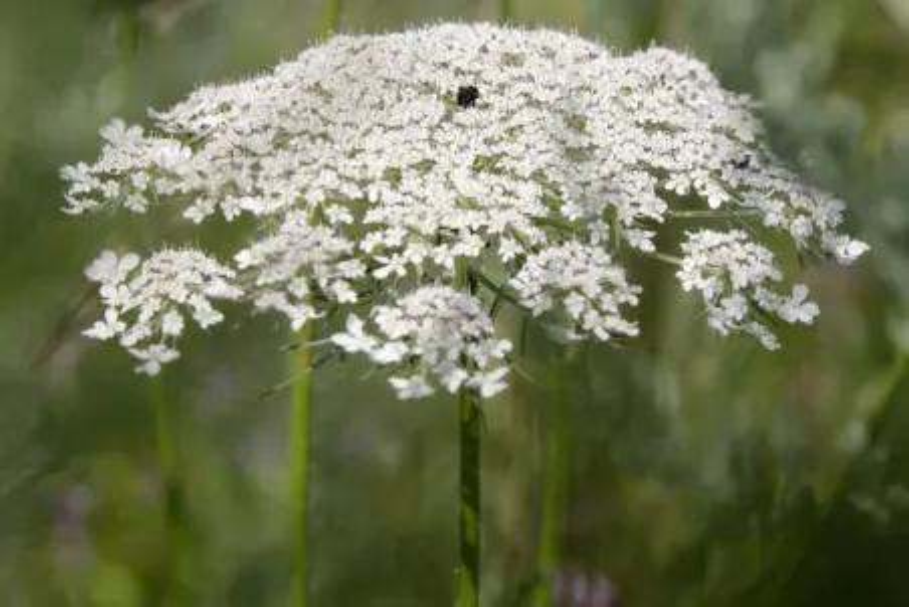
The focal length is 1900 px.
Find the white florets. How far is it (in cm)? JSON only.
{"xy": [455, 193], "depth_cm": 20.1}
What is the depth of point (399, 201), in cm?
20.1
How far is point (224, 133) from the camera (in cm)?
21.8
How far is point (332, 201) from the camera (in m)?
0.206
